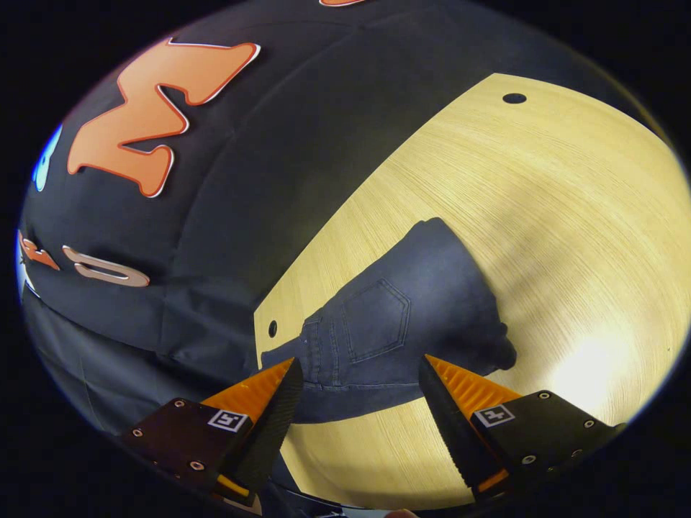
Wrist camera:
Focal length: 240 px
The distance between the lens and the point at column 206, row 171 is 33.4 cm.
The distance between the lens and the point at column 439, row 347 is 21.1 cm.
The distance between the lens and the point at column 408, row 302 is 26.4 cm.
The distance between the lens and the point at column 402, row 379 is 23.1 cm.
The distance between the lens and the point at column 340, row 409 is 27.3 cm.
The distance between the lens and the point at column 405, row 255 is 29.8 cm.
